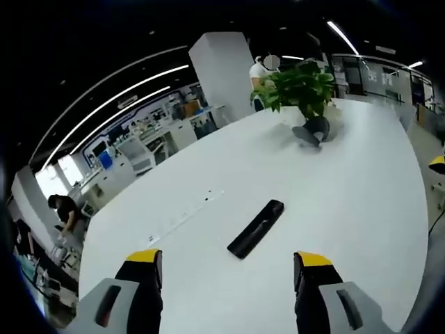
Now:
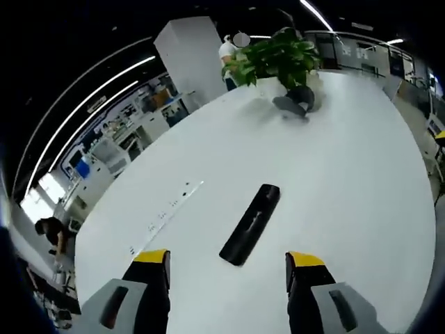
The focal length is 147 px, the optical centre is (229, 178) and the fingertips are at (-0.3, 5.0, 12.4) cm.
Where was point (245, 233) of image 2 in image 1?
[251, 234]
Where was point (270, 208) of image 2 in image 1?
[273, 219]
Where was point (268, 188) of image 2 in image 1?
[274, 203]
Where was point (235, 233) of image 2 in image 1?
[243, 233]
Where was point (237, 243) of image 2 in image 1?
[243, 240]
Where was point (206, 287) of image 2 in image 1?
[210, 275]
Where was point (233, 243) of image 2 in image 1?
[240, 241]
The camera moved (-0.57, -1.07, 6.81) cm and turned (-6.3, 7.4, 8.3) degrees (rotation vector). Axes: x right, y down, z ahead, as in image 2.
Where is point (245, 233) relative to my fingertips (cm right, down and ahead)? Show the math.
Same point in image 1: (251, 234)
Lens distortion: too large to triangulate
Estimated depth: about 22.2 cm
Right of the camera: about 2.6 cm
Down from the camera: about 8.7 cm
Offset = (right, down, depth) - fingertips = (2.6, 8.7, 22.2) - (-0.3, 5.0, 12.4) = (2.9, 3.7, 9.8) cm
Is that point where the fingertips would close? no
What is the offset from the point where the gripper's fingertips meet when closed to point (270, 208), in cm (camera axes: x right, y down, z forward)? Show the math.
Same point in image 1: (273, 219)
Lens distortion: too large to triangulate
Estimated depth: about 24.1 cm
Right of the camera: about 6.9 cm
Down from the camera: about 5.1 cm
Offset = (right, down, depth) - fingertips = (6.9, 5.1, 24.1) - (-0.3, 5.0, 12.4) = (7.2, 0.1, 11.7) cm
Is that point where the fingertips would close? no
